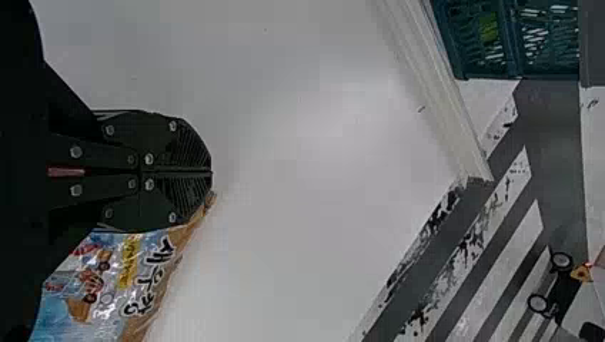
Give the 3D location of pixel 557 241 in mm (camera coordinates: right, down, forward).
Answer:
(2787, 804, 3426)

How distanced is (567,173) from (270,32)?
3782mm

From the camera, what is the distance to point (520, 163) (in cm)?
233.4

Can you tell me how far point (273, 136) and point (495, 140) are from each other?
7.166ft

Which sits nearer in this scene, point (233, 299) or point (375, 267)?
point (233, 299)

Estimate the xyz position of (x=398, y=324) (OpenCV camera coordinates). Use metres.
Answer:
(0.586, 0.994, 1.977)

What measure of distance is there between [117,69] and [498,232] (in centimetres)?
286.3

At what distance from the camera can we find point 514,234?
2661 mm

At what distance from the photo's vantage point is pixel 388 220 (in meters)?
0.376

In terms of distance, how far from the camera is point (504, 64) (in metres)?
0.326

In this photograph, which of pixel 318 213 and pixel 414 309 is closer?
pixel 318 213

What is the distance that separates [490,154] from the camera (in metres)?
2.032

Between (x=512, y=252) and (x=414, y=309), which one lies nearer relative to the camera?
(x=414, y=309)

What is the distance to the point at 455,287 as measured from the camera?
2294 mm

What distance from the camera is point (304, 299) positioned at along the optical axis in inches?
13.14

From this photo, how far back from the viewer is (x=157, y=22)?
7.61 inches

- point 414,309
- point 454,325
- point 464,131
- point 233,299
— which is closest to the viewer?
point 233,299

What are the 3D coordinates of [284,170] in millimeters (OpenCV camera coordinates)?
(-20, 1, 276)

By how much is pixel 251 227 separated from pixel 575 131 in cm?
359.1

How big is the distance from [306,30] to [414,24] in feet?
0.332

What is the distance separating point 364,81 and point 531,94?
2.421 meters

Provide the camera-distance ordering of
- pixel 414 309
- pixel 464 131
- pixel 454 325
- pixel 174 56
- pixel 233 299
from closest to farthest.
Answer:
pixel 174 56 → pixel 233 299 → pixel 464 131 → pixel 414 309 → pixel 454 325

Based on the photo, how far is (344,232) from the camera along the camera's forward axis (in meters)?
0.340
